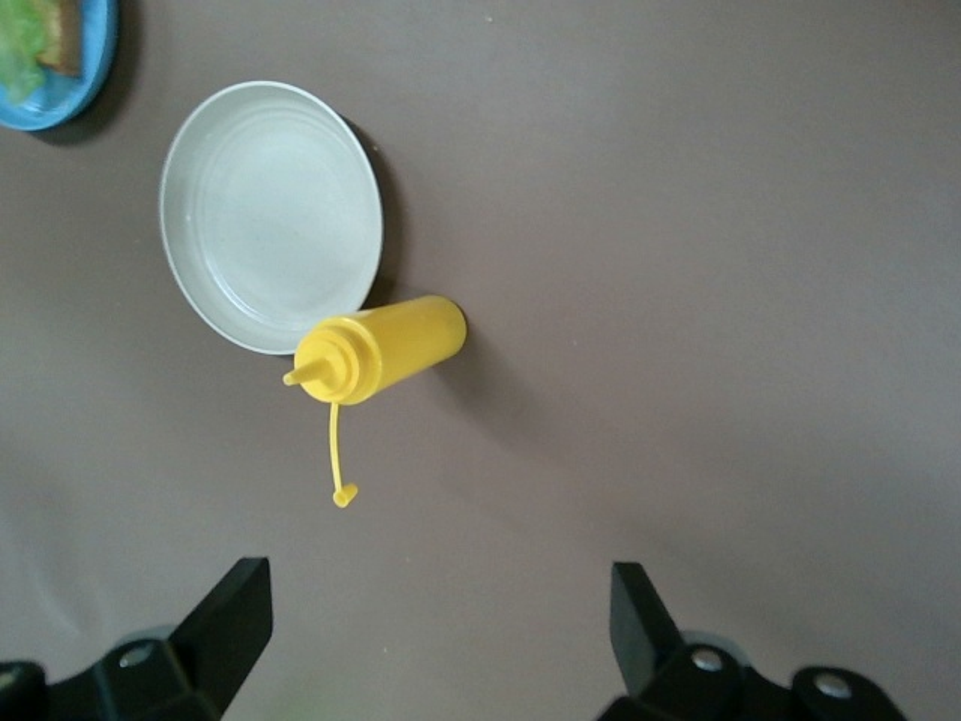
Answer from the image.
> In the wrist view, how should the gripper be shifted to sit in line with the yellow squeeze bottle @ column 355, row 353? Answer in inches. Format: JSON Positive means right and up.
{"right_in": -2, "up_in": 2}
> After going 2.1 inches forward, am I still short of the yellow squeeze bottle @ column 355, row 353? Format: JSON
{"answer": true}
